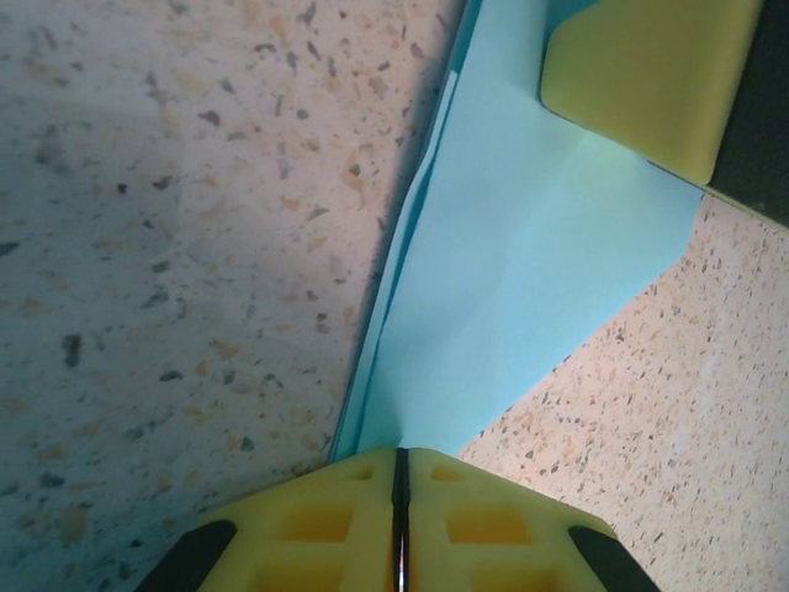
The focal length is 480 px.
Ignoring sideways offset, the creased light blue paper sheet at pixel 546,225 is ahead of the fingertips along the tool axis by 35 mm.
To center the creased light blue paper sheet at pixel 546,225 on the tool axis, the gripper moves 32 mm to the right and 38 mm up.
